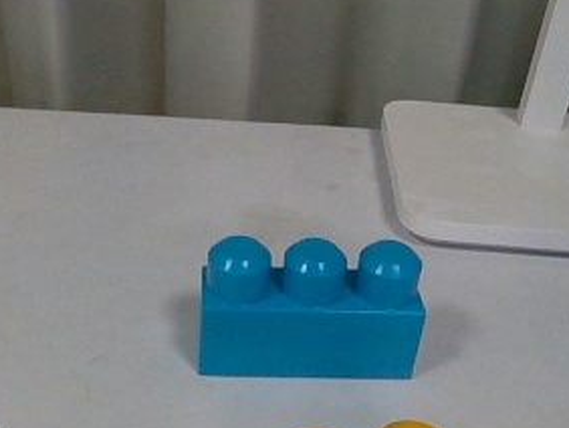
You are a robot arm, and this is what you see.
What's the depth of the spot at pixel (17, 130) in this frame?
About 55.0 cm
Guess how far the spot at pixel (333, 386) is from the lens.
About 35.4 cm
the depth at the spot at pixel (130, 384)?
About 34.4 cm
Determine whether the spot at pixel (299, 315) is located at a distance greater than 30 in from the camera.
No
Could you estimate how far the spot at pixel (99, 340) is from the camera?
About 36.7 cm
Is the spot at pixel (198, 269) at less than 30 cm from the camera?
No
